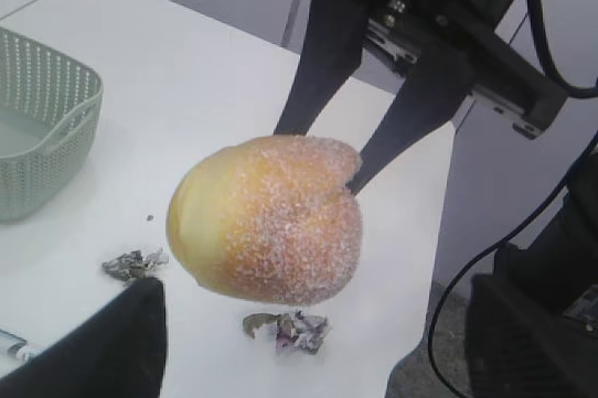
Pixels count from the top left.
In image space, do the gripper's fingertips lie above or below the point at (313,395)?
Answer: Above
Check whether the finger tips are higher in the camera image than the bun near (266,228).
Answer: No
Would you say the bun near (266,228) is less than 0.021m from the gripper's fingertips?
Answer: No
